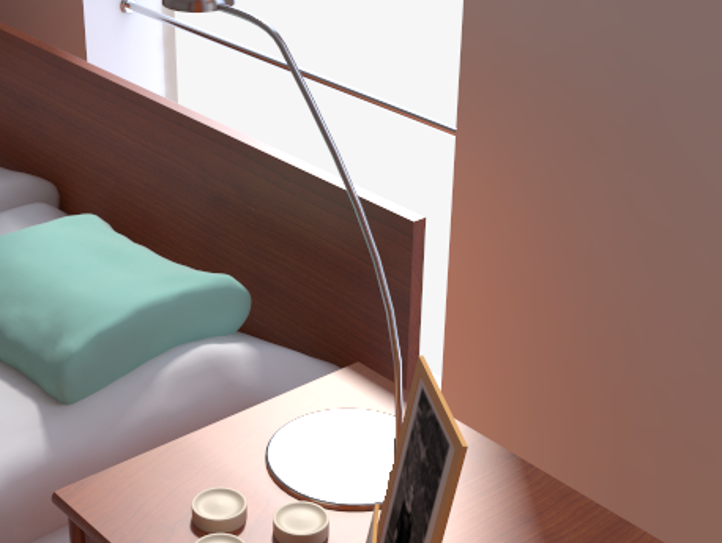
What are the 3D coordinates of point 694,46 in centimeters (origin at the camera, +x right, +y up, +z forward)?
(34, 23, 147)

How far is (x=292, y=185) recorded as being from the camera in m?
1.64

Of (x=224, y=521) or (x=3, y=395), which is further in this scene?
(x=3, y=395)

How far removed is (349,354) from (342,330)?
29mm

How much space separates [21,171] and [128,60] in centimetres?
40

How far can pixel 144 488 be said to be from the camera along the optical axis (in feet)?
4.18

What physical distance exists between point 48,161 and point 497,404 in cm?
77

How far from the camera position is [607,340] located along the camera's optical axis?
5.51ft

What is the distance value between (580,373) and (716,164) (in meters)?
0.35

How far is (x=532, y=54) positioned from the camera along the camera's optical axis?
1.64 metres

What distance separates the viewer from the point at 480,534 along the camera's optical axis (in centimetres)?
123

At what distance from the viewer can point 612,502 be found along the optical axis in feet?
5.75

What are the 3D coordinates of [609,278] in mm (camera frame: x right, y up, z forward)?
(287, -8, 1650)

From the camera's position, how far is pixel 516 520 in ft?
4.10

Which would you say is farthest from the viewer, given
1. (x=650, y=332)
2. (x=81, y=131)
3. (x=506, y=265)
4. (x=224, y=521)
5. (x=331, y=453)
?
(x=81, y=131)

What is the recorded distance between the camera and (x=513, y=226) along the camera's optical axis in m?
1.75

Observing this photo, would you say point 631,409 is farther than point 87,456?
Yes

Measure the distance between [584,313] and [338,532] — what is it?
0.58 m

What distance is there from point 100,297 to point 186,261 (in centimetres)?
37

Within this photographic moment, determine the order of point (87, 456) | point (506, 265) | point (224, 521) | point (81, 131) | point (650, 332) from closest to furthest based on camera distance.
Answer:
point (224, 521)
point (87, 456)
point (650, 332)
point (506, 265)
point (81, 131)

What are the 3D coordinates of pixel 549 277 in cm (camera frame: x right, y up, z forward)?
(23, -1, 172)

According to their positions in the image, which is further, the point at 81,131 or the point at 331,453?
the point at 81,131

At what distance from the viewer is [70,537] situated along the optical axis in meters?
1.29
